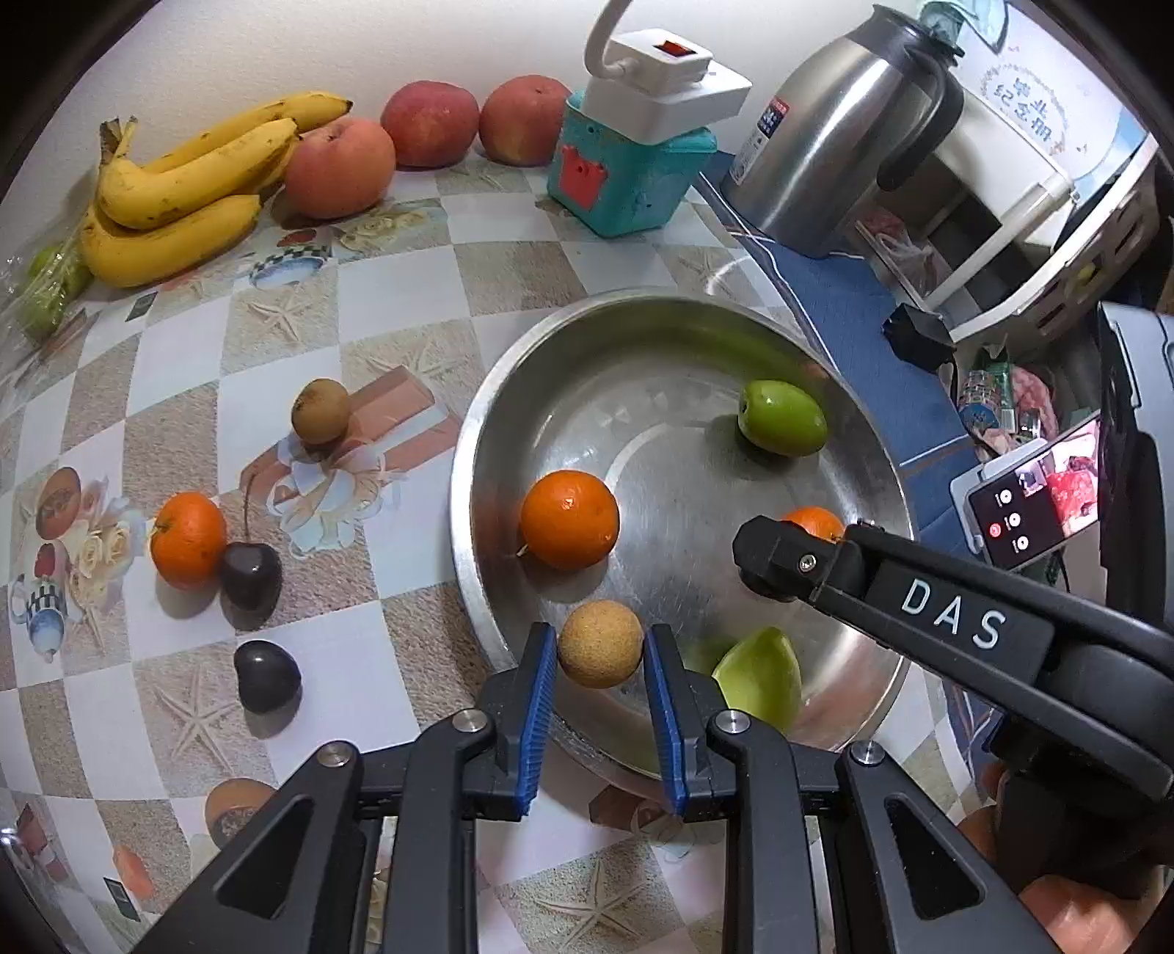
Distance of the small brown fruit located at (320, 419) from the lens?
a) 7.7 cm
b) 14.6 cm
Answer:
b)
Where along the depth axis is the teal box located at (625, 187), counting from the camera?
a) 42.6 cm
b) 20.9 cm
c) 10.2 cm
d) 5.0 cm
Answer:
b)
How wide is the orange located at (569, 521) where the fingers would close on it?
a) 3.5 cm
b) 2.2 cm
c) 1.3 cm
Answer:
a)
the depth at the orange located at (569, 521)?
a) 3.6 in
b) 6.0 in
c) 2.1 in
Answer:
b)
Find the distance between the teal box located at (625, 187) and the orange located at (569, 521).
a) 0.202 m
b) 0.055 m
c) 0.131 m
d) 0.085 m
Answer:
a)
